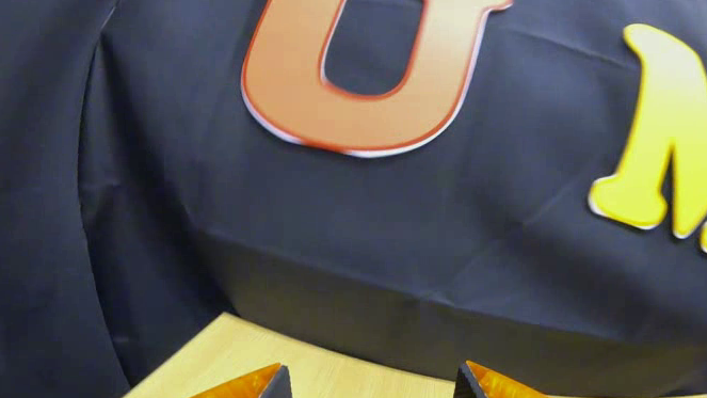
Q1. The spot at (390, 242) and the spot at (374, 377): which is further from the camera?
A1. The spot at (374, 377) is the farther one.

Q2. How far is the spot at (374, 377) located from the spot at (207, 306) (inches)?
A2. Estimated: 13.1 inches.

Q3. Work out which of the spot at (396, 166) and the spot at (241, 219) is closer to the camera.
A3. The spot at (396, 166) is closer to the camera.

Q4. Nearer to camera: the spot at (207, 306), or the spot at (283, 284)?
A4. The spot at (283, 284).

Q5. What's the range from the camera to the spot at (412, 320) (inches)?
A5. That's 16.9 inches.

